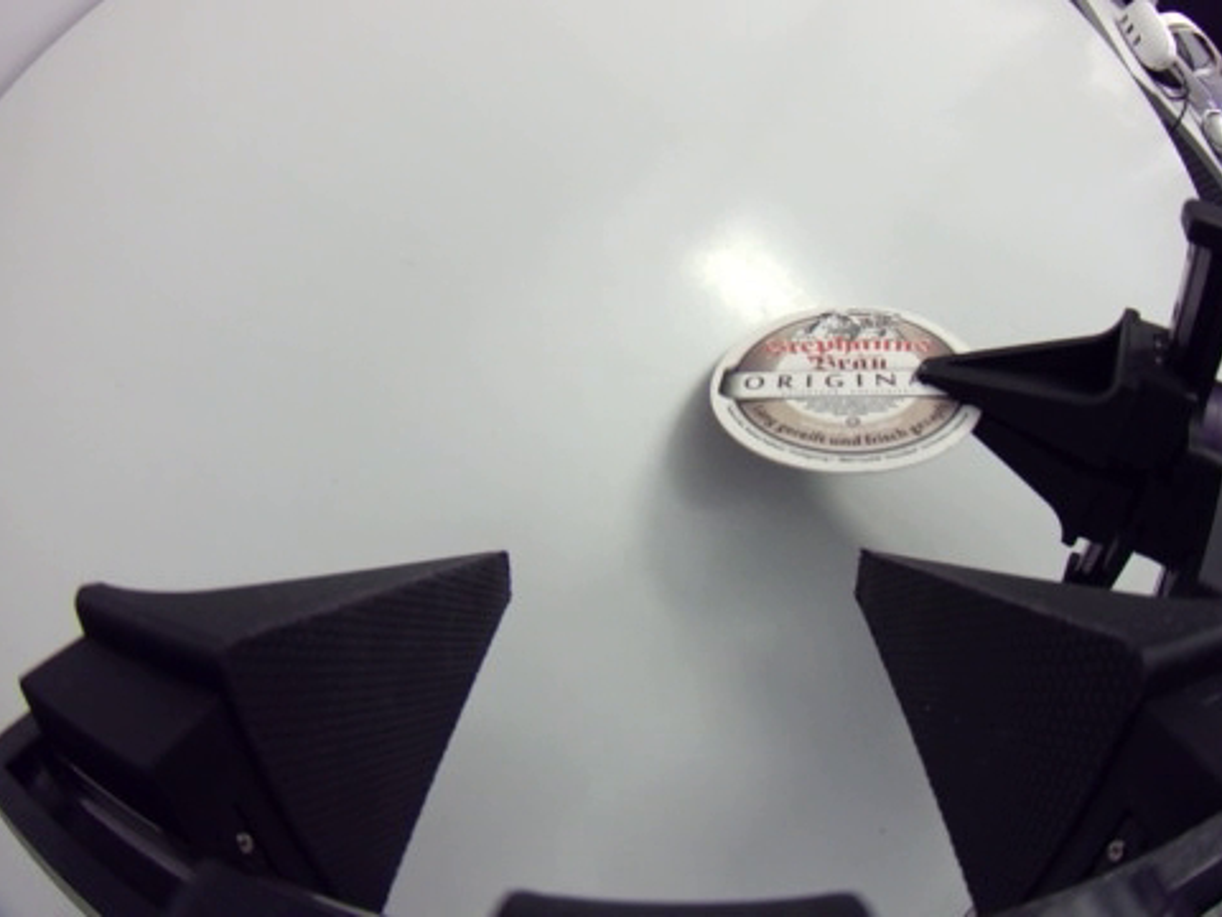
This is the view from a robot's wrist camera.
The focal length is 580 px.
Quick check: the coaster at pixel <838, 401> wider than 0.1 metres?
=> no
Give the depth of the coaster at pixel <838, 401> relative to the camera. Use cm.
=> around 19.3 centimetres
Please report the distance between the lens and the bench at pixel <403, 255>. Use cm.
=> around 21.4 centimetres
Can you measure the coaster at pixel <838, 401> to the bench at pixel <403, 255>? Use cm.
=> around 18.0 centimetres
